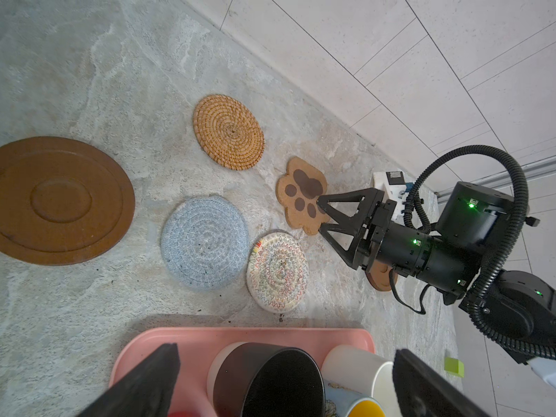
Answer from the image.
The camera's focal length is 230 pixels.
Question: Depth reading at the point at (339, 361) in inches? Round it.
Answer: About 13 inches

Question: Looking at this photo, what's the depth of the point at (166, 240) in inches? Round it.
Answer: About 10 inches

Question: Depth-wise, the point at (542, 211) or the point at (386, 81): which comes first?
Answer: The point at (386, 81)

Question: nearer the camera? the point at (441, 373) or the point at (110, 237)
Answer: The point at (110, 237)

